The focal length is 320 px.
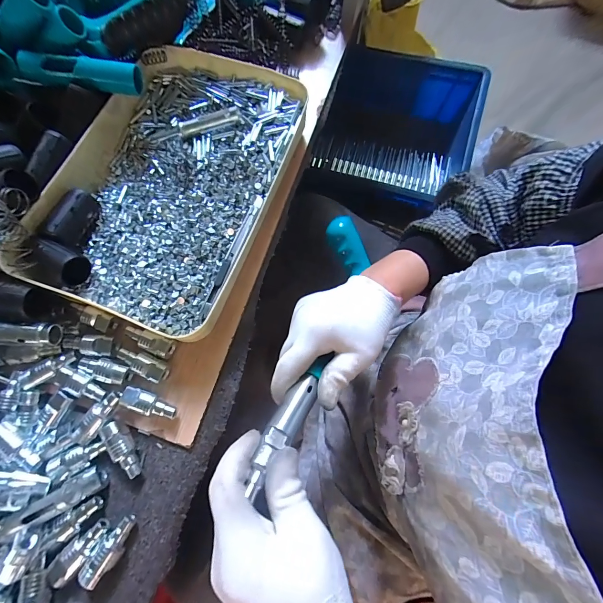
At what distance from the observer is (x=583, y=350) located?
18.0 cm

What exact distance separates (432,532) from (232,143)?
398 mm

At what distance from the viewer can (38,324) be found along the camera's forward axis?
11.38 inches

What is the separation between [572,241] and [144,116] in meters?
0.457

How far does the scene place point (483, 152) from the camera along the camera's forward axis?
2.431 feet

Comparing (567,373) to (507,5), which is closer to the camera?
(567,373)

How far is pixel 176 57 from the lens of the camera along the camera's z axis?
1.270ft

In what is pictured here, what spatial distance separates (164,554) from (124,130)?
1.501 feet

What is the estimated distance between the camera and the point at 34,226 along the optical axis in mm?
308

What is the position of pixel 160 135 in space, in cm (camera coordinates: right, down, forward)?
(-17.7, -20.7, 38.1)

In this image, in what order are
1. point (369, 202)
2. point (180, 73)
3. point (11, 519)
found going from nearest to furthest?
point (11, 519)
point (180, 73)
point (369, 202)

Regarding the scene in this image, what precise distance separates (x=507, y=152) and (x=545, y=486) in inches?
33.94

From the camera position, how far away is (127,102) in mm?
357

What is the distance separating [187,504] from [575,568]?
0.277 m

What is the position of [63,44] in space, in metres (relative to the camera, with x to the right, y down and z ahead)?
(-0.265, -0.285, 0.332)

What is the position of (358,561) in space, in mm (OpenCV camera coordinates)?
(66, 313, 392)

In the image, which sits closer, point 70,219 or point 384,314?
point 384,314

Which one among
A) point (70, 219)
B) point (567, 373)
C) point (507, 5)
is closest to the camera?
point (567, 373)

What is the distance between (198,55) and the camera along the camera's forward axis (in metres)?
0.378

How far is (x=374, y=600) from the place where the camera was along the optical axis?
1.276ft

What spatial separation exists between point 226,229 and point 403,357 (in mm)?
217

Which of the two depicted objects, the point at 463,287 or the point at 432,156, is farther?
the point at 432,156

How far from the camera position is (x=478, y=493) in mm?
180
